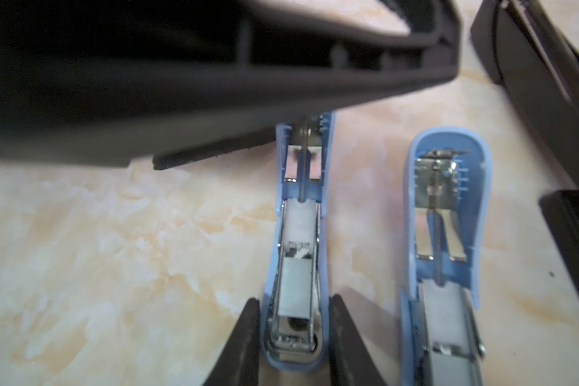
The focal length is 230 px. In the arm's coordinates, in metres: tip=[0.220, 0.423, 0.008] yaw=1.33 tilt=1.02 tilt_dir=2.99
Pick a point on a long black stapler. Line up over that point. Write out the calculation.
Long black stapler: at (556, 76)
Spot straight below the gripper: (289, 311)
Gap right in the picture ~ 0.132 m
Gap up in the picture ~ 0.090 m
Picture right, in the arm's axes = (cos(yaw), sin(yaw)) = (cos(1.33), sin(1.33)) = (0.238, 0.971)
Picture up, in the arm's axes = (-sin(yaw), cos(yaw)) = (-0.971, 0.238)
Move = gap right * picture right + gap up * picture up = 0.132 * (0.238, 0.971) + 0.090 * (-0.971, 0.238) = (-0.056, 0.150) m
Target = tip + move = (0.220, 0.423) + (-0.056, 0.150) = (0.164, 0.573) m
Length of the move = sqrt((-0.056)**2 + 0.150**2) = 0.160 m
Already lined up (within 0.02 m)? 0.160 >= 0.02, so no
